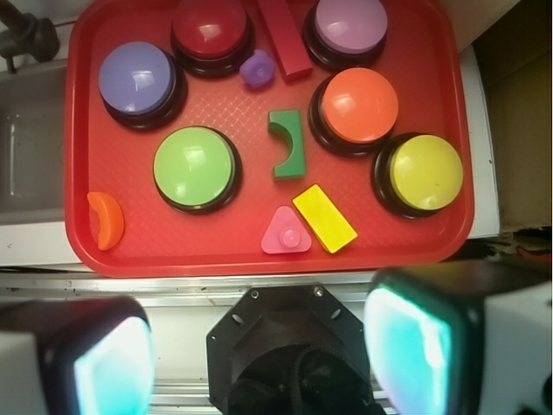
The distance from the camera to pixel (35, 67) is 31 cm.
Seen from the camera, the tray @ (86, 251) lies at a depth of 28 cm.
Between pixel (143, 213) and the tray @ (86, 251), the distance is 7 cm.
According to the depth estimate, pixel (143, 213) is 30 cm from the camera.
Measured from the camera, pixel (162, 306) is 30 cm away.
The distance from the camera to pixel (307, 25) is 28 cm.
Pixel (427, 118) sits 30 cm from the camera.
